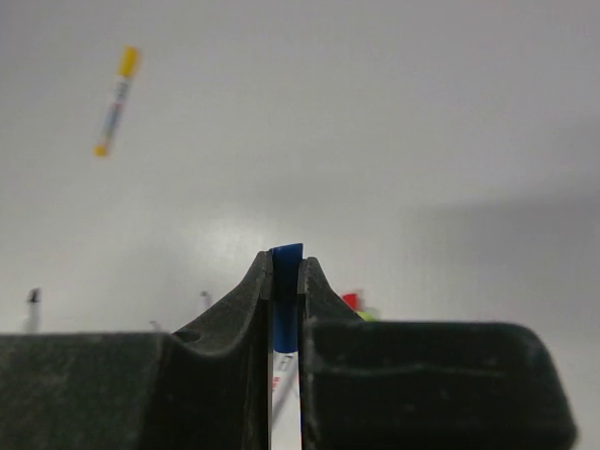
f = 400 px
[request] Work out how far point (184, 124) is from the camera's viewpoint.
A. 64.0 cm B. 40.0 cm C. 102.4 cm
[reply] B
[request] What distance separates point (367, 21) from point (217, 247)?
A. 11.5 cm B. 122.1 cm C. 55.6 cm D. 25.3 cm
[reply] D
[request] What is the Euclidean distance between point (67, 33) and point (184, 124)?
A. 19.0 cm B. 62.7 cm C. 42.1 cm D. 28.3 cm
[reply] D
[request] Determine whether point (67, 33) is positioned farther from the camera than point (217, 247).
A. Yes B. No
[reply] A
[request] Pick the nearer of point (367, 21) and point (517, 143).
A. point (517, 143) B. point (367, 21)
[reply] A
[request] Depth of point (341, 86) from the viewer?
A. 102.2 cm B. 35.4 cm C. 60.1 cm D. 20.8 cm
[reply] B
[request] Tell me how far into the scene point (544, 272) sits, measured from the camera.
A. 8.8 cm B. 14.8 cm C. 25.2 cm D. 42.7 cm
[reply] C
